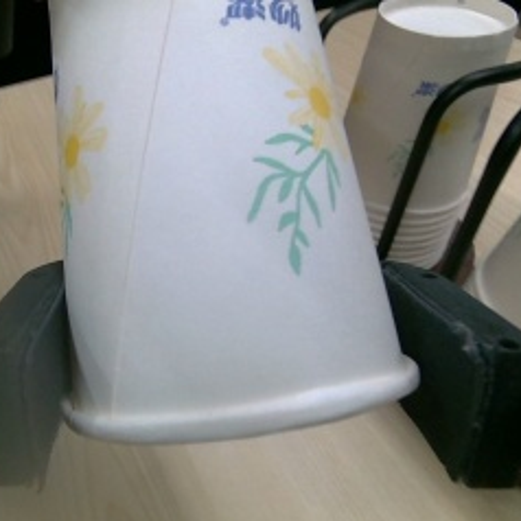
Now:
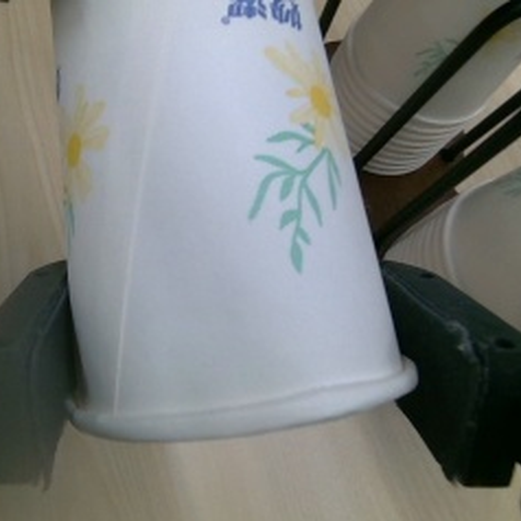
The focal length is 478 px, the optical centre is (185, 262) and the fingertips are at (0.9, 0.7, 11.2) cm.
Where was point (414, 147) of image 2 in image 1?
[421, 241]
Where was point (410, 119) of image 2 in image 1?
[403, 214]
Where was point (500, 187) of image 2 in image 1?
[509, 236]
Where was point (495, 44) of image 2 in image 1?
[447, 134]
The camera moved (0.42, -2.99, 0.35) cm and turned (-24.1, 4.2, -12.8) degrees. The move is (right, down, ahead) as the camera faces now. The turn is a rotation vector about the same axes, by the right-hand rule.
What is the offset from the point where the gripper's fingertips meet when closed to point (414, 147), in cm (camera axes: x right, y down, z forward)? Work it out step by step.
Match in image 1: (421, 241)
Lens distortion: small
Without the rotation = (421, 241) rotated by (24.1, -4.2, 12.8) degrees = (419, 85)
Shift in y = 85 − 147 = -62 px
Pixels from centre = 85 − 262 = -177 px
Depth = (focal length × move down − pixels from centre × move ahead) / shift = (478 × (-2.99) − (-177) × 0.35) / (-62) = (-1429.22 − (-61.95)) / (-62) = -1367.27 / (-62) = 22.1 cm
Right of the camera = (x − centre x) × depth / focal length = (414 − 185) × 22.1 / 478 = 10.6 cm
Down from the camera = (y − centre y) × depth / focal length = (147 − 262) × 22.1 / 478 = -5.3 cm
From the fingertips = (right, down, depth) − fingertips = (10.6, -5.3, 22.1) − (0.9, 0.7, 11.2) = (9.7, -6.0, 10.9) cm
Between the fingers? no
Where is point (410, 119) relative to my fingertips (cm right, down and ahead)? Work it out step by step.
Match in image 1: (403, 214)
Lens distortion: small
Without the rotation = (403, 214) rotated by (24.1, -4.2, 12.8) degrees = (414, 50)
Shift in y = 50 − 119 = -69 px
Pixels from centre = 50 − 262 = -212 px
Depth = (focal length × move down − pixels from centre × move ahead) / shift = (478 × (-2.99) − (-212) × 0.35) / (-69) = (-1429.22 − (-74.2)) / (-69) = -1355.02 / (-69) = 19.6 cm
Right of the camera = (x − centre x) × depth / focal length = (410 − 185) × 19.6 / 478 = 9.2 cm
Down from the camera = (y − centre y) × depth / focal length = (119 − 262) × 19.6 / 478 = -5.9 cm
From the fingertips = (right, down, depth) − fingertips = (9.2, -5.9, 19.6) − (0.9, 0.7, 11.2) = (8.3, -6.6, 8.4) cm
Between the fingers? no
